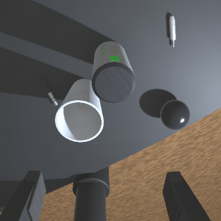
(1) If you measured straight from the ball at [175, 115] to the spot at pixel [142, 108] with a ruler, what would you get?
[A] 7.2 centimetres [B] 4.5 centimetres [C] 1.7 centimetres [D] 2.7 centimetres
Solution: [A]
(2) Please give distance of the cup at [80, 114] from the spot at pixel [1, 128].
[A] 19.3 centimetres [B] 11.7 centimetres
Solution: [A]
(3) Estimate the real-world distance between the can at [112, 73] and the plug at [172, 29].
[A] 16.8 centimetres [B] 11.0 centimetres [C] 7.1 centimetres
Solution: [A]
